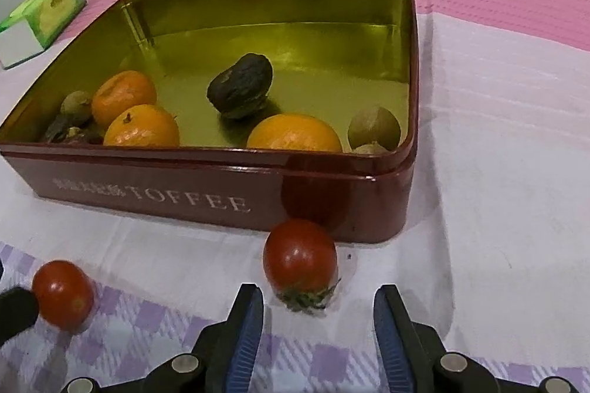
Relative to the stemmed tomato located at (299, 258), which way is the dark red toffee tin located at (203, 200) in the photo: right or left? left
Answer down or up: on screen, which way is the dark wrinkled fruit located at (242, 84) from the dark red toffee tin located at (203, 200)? up
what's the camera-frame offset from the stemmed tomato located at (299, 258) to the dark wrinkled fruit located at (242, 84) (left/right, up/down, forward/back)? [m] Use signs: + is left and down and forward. +0.032, -0.079, +0.052
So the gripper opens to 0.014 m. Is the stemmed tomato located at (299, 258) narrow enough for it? No
